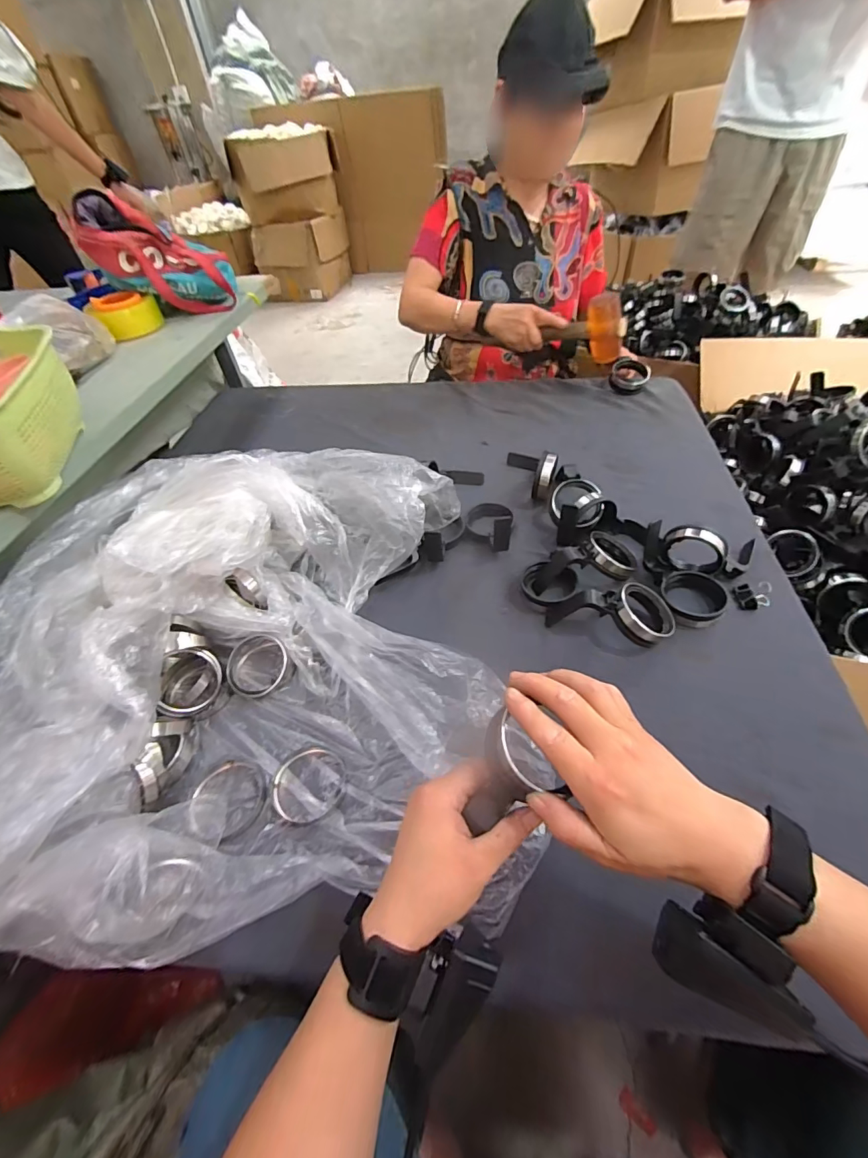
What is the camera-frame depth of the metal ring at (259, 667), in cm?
53.0
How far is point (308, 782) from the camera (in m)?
0.446
